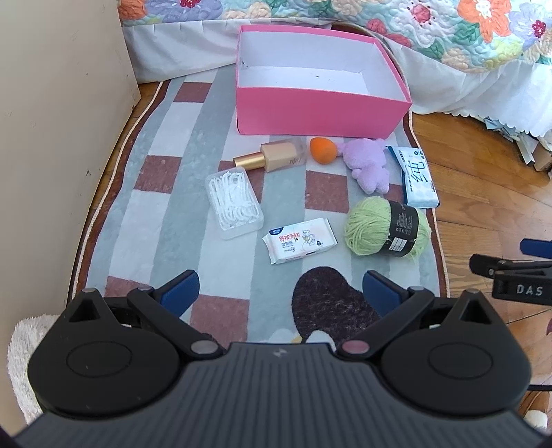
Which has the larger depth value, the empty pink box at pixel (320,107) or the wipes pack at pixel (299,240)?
the empty pink box
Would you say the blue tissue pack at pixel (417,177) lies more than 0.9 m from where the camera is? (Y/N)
N
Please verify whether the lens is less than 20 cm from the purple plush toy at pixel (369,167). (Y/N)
N
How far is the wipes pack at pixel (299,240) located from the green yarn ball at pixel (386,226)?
10.7 cm
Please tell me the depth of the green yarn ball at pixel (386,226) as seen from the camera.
28.6 cm
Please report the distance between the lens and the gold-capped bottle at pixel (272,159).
37.5 cm
